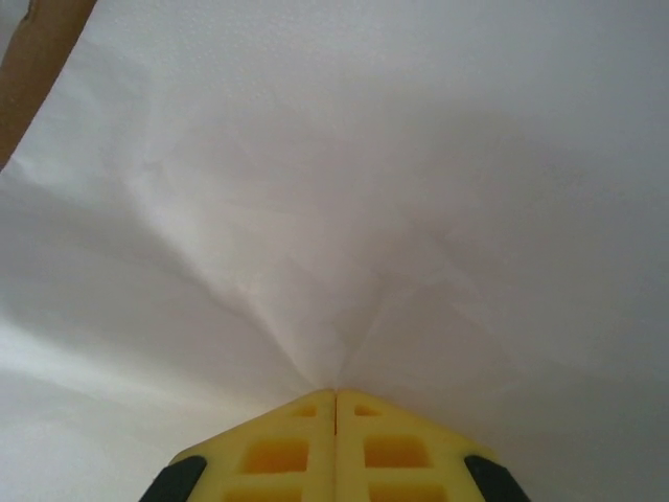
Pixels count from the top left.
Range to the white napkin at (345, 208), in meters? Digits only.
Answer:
0.09
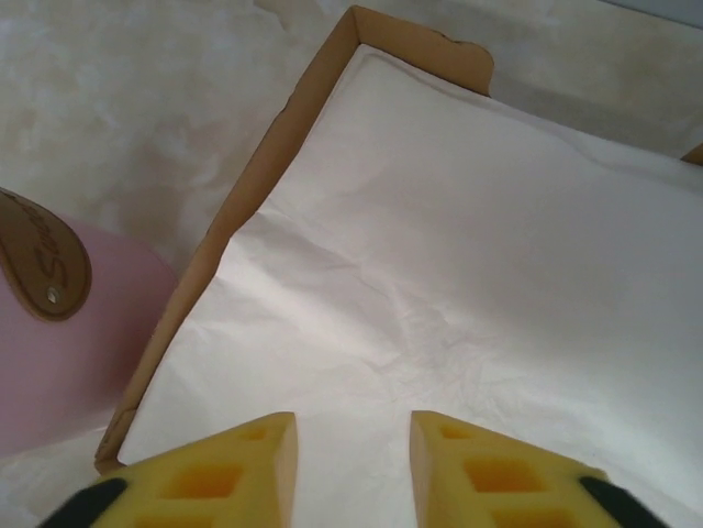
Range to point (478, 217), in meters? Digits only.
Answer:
0.17
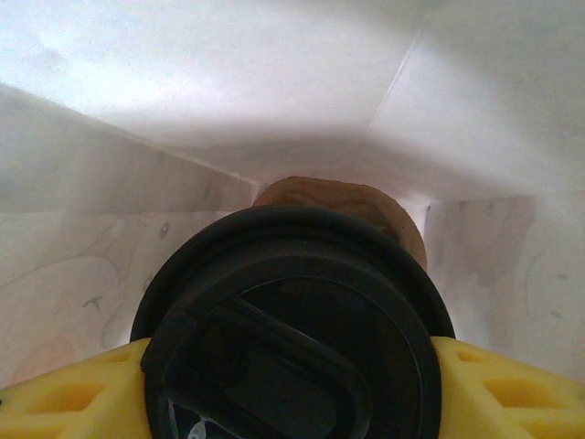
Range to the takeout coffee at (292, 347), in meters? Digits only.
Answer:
0.08
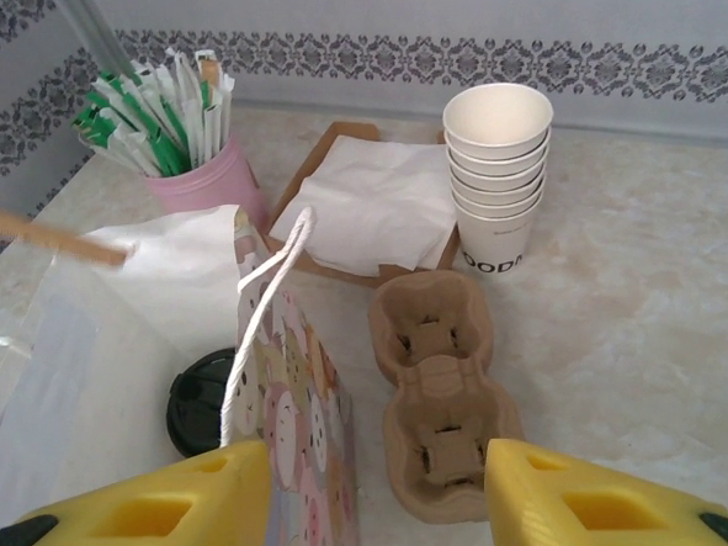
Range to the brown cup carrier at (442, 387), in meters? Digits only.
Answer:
0.39
